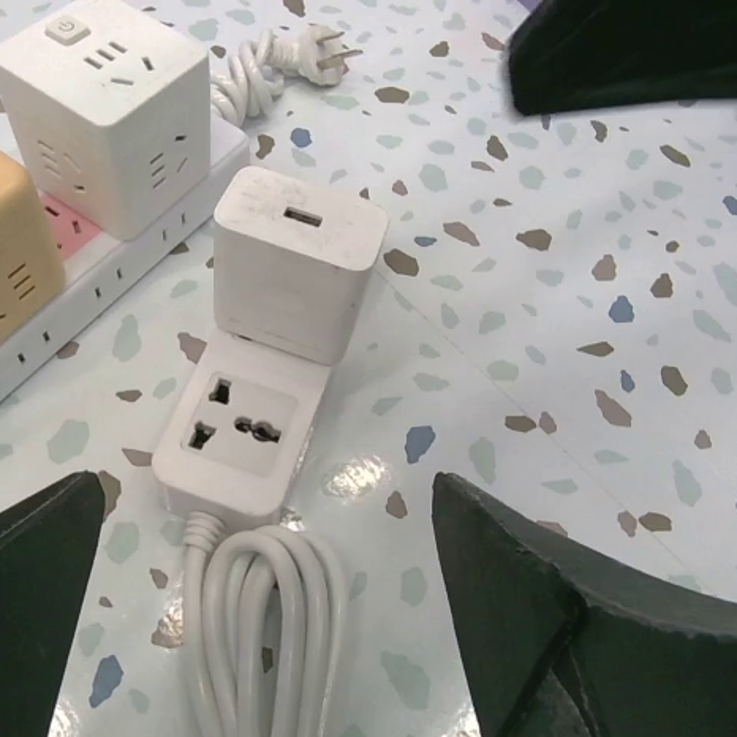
Query: Which way does the strip have to go in the picture to reach the plug? Up or down?
Result: up
Query: Does the plug come in narrower than 5 inches?
Result: yes
Query: Considering only horizontal position, should the strip be moved right or left to be centred in the frame?
Result: right
